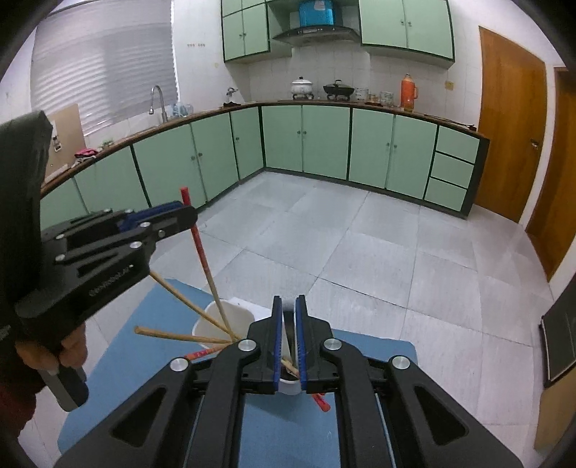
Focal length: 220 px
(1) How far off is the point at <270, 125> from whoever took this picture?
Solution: 1.98 m
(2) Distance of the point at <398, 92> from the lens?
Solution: 1.57 m
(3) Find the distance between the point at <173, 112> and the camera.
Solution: 1.57 m
